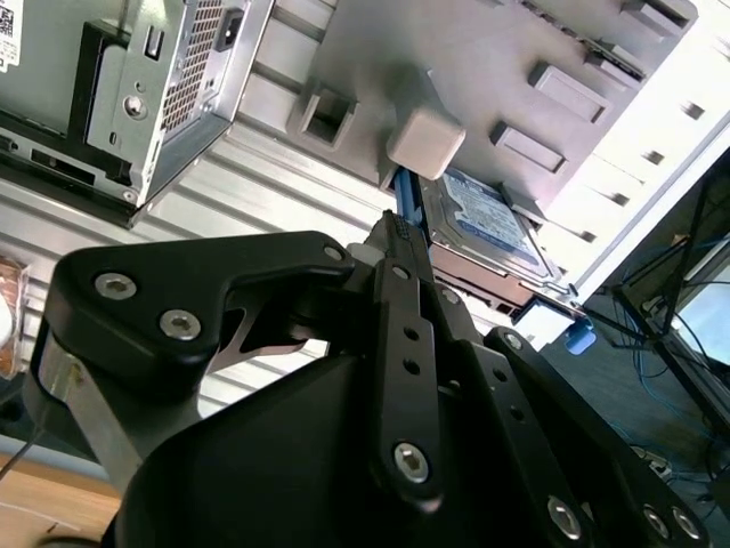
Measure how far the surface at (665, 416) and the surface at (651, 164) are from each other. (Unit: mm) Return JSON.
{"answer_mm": 1721}
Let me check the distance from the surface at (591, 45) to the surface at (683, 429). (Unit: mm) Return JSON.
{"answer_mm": 1956}
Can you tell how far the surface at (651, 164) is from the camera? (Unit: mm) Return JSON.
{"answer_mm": 357}
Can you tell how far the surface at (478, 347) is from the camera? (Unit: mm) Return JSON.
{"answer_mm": 101}
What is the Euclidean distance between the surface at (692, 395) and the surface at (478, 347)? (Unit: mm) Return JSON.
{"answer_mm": 1162}
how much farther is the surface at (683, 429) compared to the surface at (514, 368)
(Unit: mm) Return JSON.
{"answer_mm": 1615}
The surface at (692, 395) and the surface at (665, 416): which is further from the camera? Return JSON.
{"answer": "surface at (665, 416)"}
